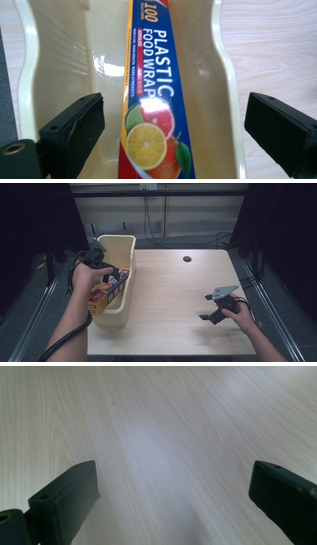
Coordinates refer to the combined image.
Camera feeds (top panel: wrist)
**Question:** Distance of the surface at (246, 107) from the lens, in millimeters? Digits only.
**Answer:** 315

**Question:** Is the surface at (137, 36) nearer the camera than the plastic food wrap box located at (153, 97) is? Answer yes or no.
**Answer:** no

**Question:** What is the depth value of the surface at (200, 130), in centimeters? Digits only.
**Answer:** 19.1

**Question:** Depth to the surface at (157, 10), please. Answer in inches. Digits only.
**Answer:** 7.6

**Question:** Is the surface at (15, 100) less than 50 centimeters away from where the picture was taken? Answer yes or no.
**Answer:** yes

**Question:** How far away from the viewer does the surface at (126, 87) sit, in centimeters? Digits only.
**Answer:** 14.7

